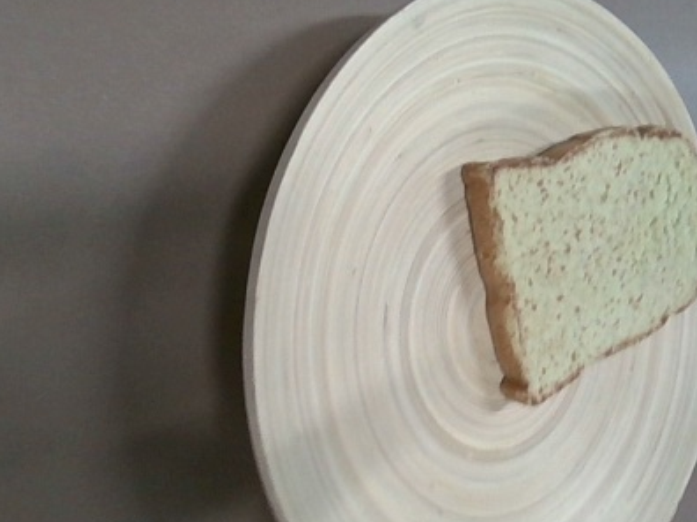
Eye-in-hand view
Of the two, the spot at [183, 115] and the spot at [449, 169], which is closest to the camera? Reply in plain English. The spot at [183, 115], I think.
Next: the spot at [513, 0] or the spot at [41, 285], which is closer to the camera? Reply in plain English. Should be the spot at [41, 285].
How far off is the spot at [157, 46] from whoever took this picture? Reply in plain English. Maybe 9.9 inches.
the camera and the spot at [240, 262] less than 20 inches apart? Yep
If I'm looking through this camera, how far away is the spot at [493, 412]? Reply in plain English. Roughly 12.9 inches from the viewpoint.
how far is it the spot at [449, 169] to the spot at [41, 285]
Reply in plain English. Roughly 6.8 inches in a straight line.
